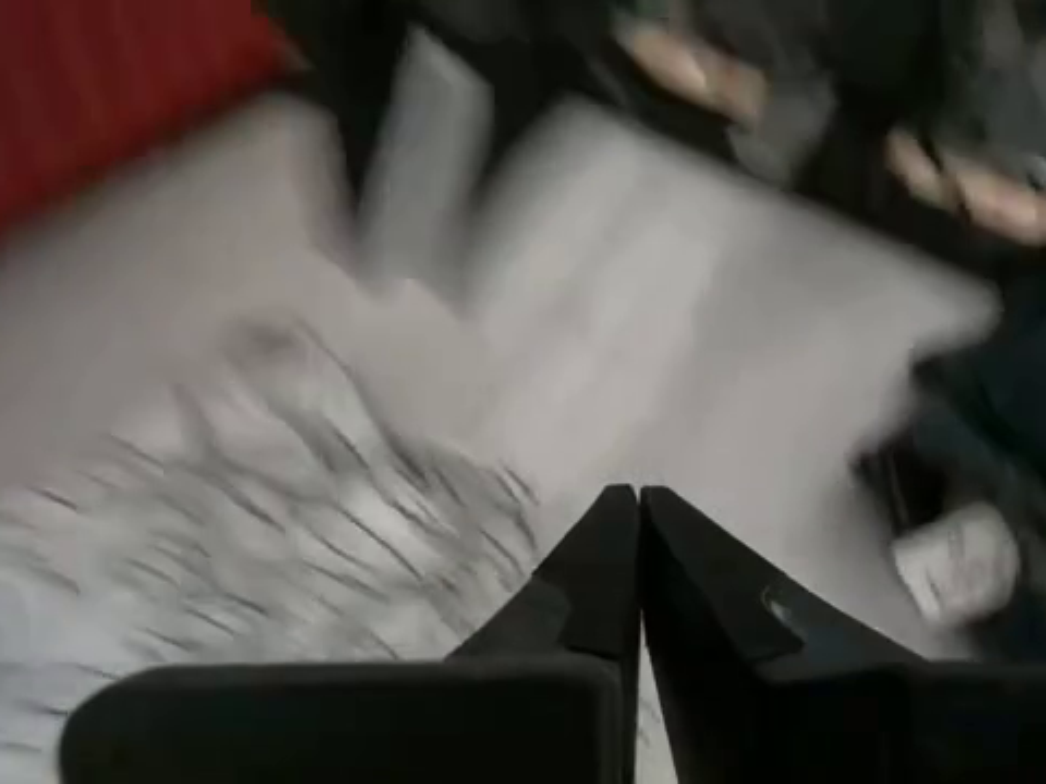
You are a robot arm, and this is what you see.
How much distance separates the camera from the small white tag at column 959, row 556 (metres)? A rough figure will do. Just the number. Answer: 0.32
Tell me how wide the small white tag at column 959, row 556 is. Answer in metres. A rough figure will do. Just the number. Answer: 0.05
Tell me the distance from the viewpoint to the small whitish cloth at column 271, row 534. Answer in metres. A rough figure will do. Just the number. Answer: 0.29
